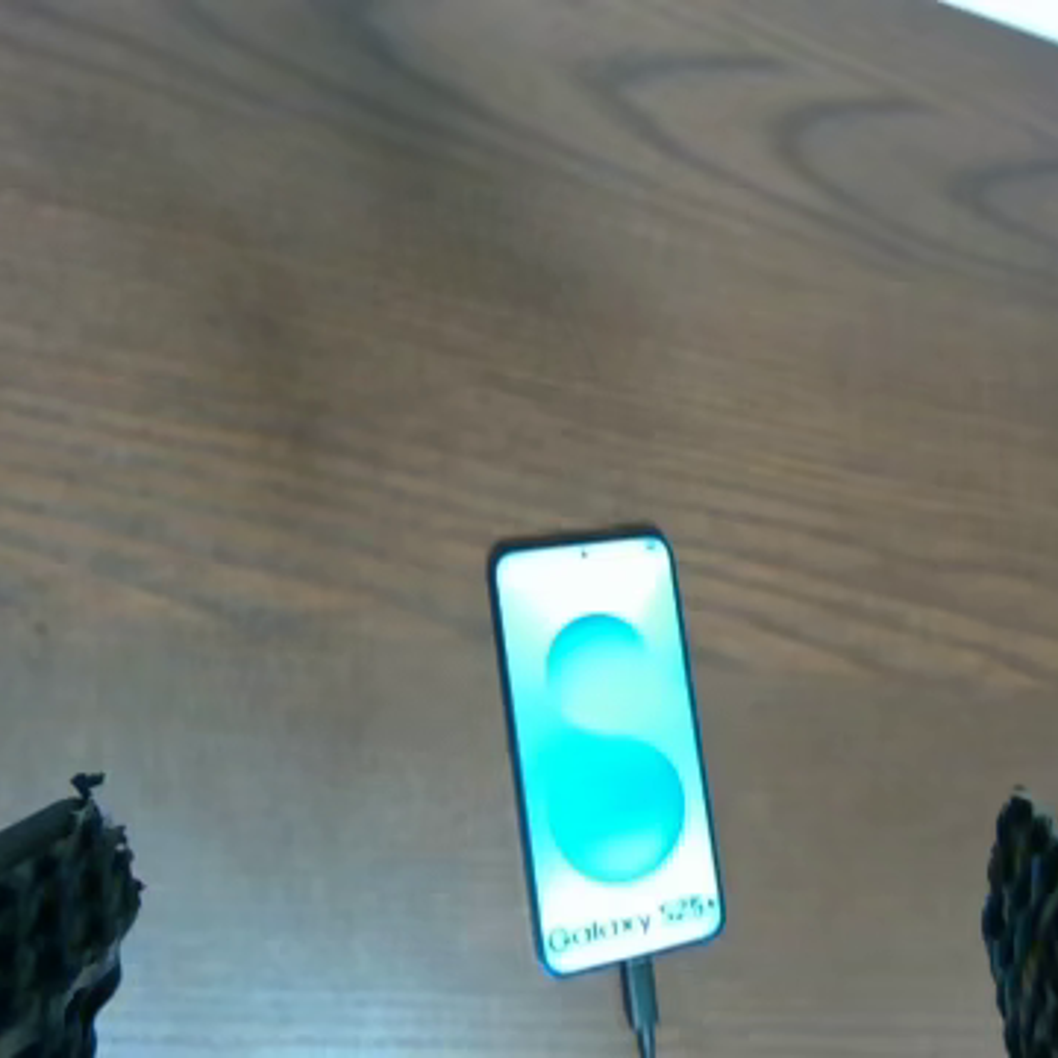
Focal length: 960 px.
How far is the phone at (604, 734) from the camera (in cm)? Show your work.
Real size ≈ 15.9 cm
Edges: (578, 535), (634, 957)
Apparent size = sqrt((634 - 578)^2 + (957 - 535)^2) = 426 px
Distance = focal length * real size / apparent size = 960 * 15.9 / 426 = 35.8 cm
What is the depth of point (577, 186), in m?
0.404
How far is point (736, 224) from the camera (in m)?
0.428
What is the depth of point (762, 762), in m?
0.392
